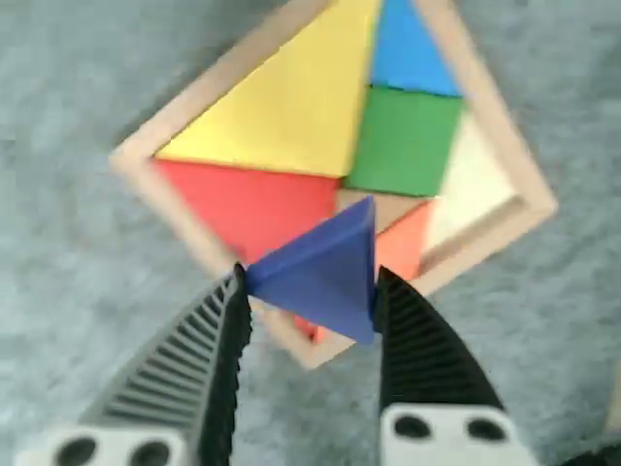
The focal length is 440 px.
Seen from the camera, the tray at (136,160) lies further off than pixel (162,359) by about 3.0 inches.
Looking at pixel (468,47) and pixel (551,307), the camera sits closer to pixel (468,47).
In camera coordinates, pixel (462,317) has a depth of 7.5 inches.
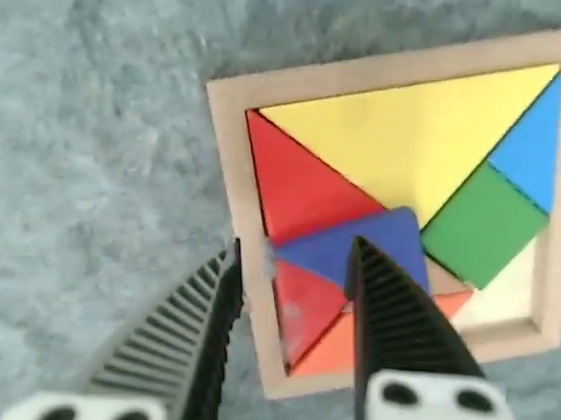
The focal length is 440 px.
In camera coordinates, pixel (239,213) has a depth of 5.9 inches.
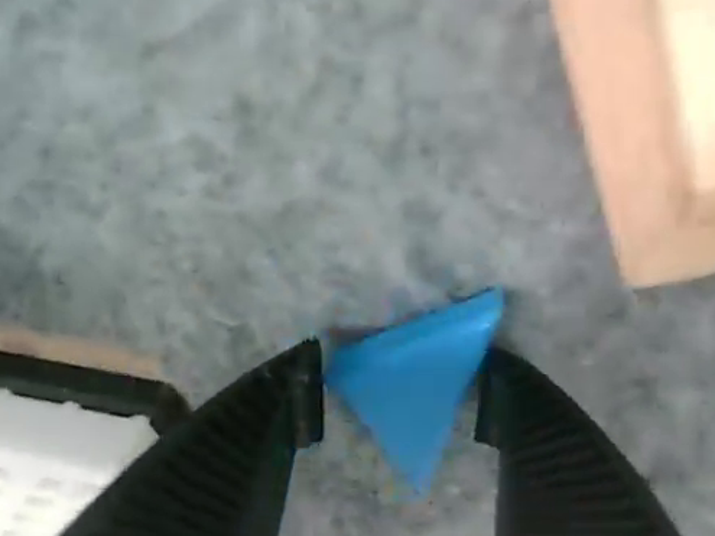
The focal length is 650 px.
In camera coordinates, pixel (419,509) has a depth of 5.7 inches.
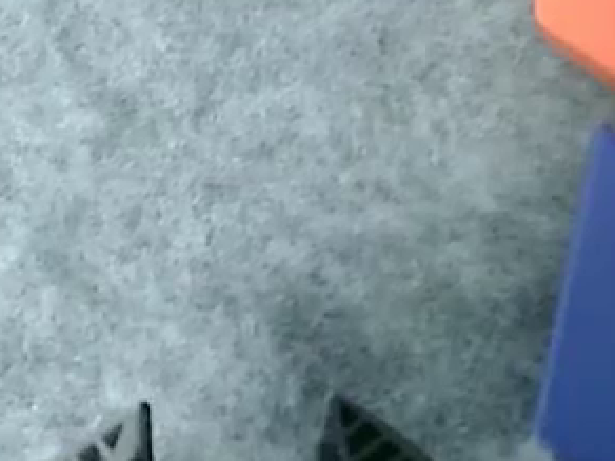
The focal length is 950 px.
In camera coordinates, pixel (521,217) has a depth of 5.6 inches.
